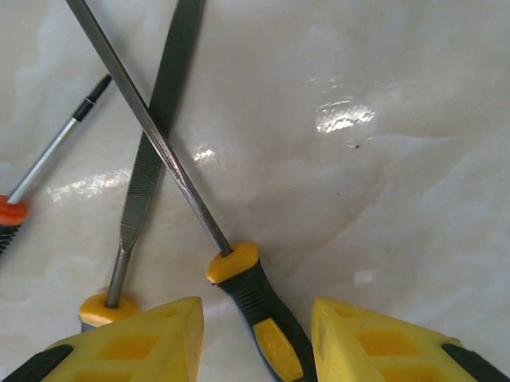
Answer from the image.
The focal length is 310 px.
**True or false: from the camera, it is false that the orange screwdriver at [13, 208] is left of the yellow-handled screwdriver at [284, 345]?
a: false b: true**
a

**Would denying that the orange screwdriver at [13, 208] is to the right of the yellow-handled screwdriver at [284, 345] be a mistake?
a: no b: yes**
a

